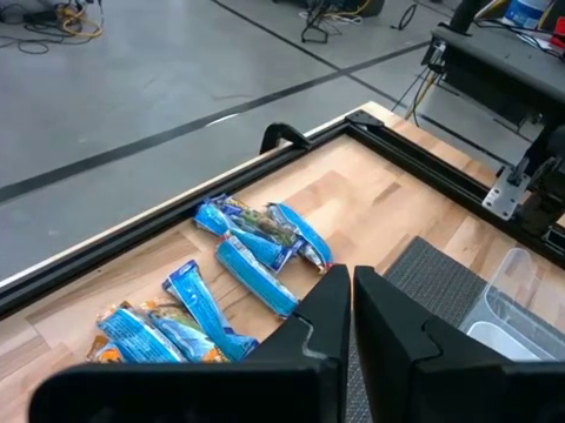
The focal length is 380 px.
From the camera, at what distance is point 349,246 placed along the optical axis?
514mm

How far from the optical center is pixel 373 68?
3.196 metres

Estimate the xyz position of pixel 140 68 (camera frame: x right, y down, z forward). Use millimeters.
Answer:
(-875, -888, 2450)

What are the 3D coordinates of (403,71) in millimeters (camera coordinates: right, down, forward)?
(1072, -1250, 3306)

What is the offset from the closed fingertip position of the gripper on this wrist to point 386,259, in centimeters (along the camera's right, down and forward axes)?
(12.2, 4.5, 40.1)

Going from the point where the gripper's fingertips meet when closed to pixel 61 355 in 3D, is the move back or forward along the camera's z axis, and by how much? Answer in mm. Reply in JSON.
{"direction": "forward", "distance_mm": 241}

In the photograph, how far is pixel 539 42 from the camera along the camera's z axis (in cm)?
99.3

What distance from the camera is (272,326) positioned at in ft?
1.331

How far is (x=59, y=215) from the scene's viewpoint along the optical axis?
5.002 ft

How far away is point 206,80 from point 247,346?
7.811ft

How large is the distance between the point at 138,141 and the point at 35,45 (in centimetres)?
110.6

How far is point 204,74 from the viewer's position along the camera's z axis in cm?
254.5

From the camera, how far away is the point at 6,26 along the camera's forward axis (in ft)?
8.186

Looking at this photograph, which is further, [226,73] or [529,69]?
[226,73]

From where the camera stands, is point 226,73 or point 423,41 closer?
point 226,73

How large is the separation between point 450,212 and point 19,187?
5.396ft

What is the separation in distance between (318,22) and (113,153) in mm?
2616

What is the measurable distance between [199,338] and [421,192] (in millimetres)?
450

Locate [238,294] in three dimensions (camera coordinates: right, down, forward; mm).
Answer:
(-48, 92, 427)

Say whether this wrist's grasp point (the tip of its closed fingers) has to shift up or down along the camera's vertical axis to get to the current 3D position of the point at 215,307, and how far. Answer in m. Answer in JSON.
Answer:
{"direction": "down", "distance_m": 0.076}

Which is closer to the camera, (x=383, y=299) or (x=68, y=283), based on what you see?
(x=383, y=299)

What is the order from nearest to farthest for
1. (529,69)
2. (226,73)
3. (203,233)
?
1. (203,233)
2. (529,69)
3. (226,73)

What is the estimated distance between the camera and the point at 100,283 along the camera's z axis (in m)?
0.406

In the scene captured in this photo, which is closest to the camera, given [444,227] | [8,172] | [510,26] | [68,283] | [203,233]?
[68,283]

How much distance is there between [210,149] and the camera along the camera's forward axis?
1987mm

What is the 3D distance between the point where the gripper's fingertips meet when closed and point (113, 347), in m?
0.297

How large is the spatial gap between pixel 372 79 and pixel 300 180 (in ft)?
8.980
